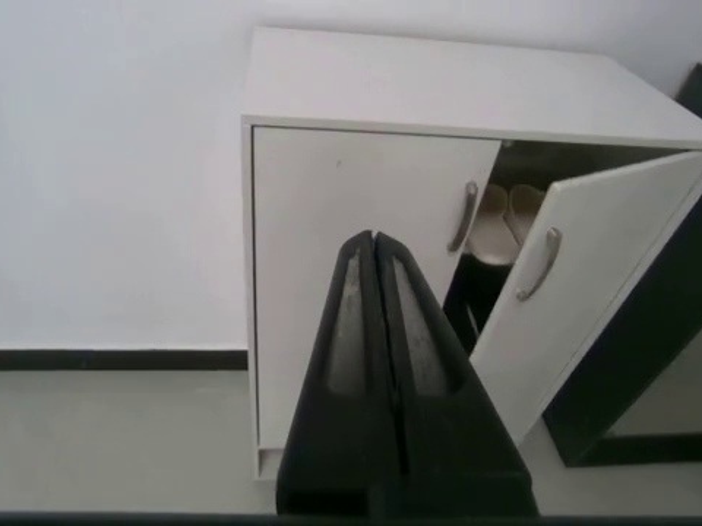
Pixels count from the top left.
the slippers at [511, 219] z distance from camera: 60.6 centimetres
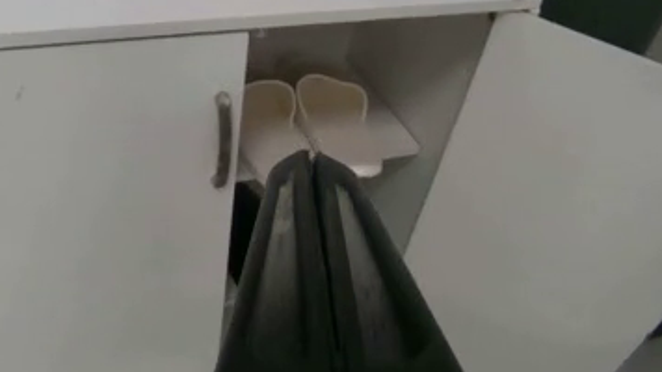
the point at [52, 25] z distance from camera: 30.9 centimetres
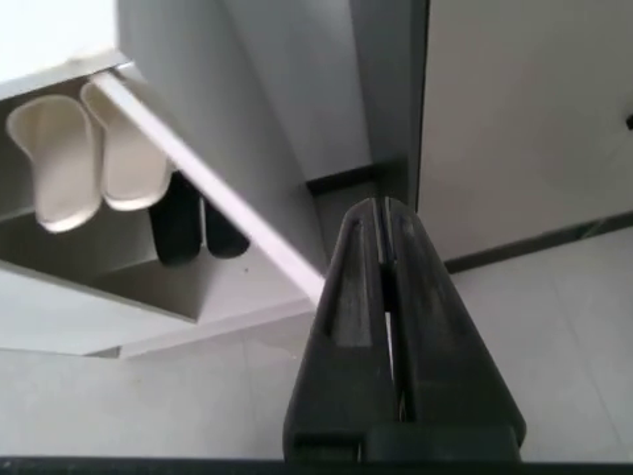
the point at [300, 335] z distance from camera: 83.1 centimetres
